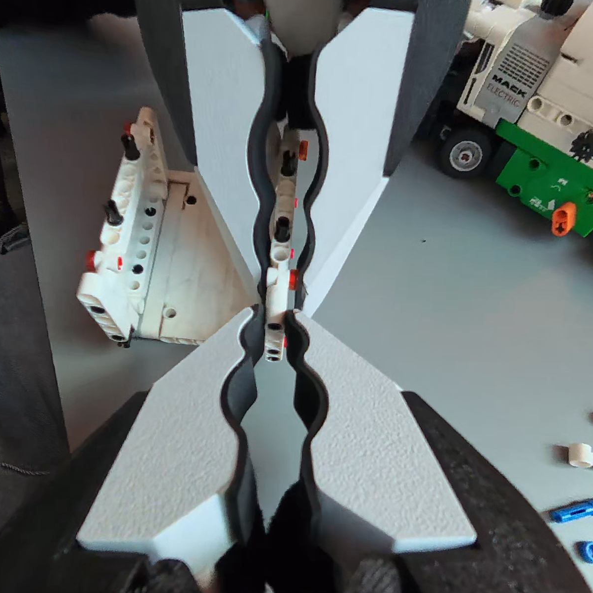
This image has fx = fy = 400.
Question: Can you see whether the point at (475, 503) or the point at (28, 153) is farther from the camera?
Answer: I'd go with the point at (28, 153).

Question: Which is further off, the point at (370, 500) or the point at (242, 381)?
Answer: The point at (242, 381).

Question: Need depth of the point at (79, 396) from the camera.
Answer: Roughly 6.3 in from the viewpoint.

